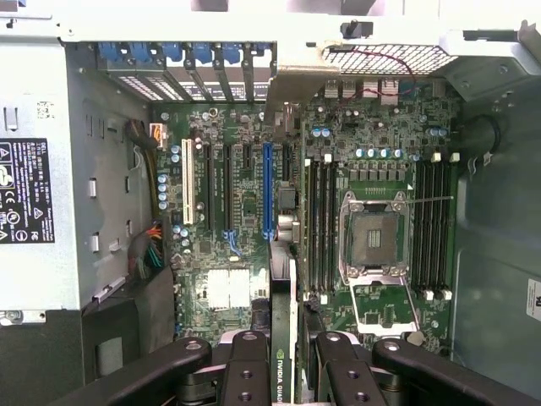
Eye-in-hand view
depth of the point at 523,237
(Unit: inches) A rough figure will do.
11 inches
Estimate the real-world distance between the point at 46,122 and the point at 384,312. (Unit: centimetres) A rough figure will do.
36 centimetres
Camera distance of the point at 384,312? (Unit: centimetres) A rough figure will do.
37 centimetres
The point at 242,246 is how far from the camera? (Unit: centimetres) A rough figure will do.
36 centimetres
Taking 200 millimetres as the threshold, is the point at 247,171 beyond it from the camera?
Yep
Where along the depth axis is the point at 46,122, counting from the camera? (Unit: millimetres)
199 millimetres
